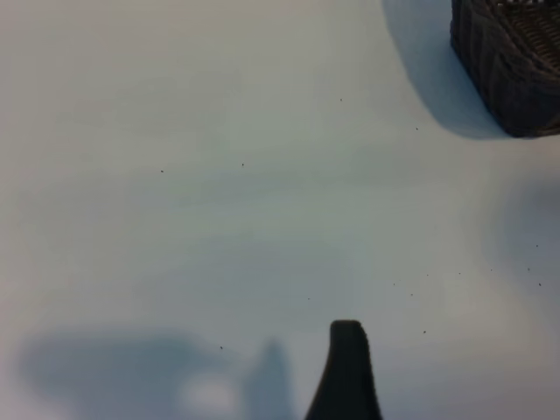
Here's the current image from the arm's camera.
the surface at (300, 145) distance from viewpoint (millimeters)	355
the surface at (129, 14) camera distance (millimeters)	422
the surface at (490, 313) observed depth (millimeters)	294
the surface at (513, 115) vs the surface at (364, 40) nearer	surface at (513, 115)
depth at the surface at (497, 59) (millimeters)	347
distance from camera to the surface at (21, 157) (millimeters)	339
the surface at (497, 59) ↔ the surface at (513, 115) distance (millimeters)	46
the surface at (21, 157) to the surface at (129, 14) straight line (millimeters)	172
